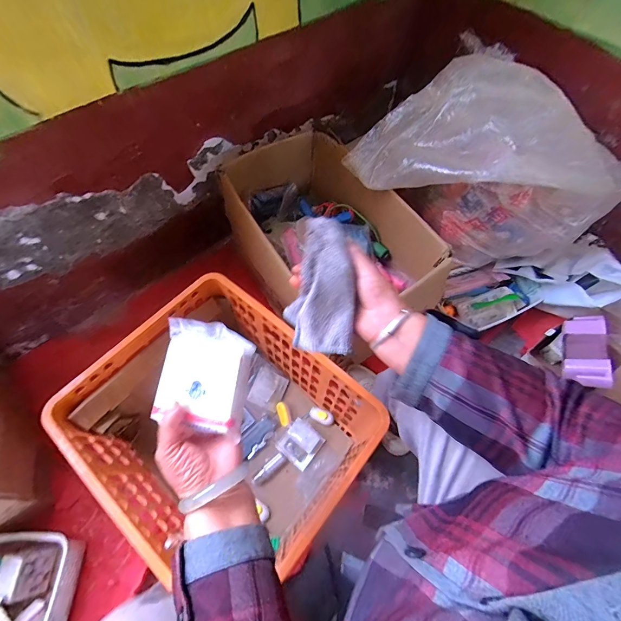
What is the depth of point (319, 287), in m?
0.361
